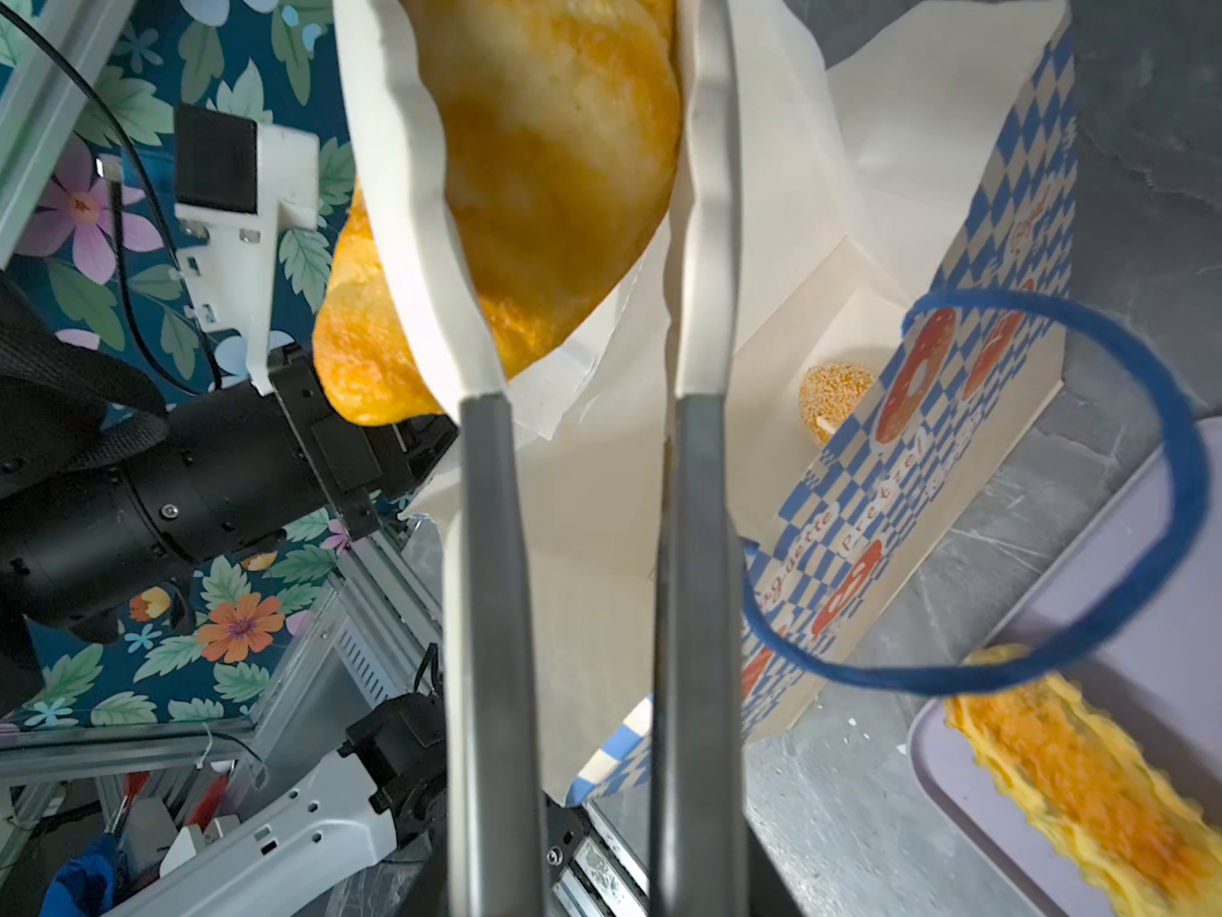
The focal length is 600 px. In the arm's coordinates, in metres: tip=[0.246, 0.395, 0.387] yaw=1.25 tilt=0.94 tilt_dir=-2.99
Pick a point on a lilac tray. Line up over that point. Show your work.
Lilac tray: pixel (1197, 668)
Where the gripper would land: (891, 732)
Error right in the picture ≈ 0.156 m
Error up in the picture ≈ 0.032 m
Picture right, in the arm's axes = (cos(yaw), sin(yaw)) = (cos(1.25), sin(1.25)) = (0.315, 0.949)
Picture up, in the arm's axes = (-sin(yaw), cos(yaw)) = (-0.949, 0.315)
Move = error right × picture right + error up × picture up = 0.156 × (0.315, 0.949) + 0.032 × (-0.949, 0.315) = (0.019, 0.158) m
Goal = tip + move = (0.246, 0.395) + (0.019, 0.158) = (0.265, 0.553) m
Length of the move = √(0.019² + 0.158²) = 0.159 m
Already lined up (within 0.02 m)? 0.159 ≥ 0.02, so no
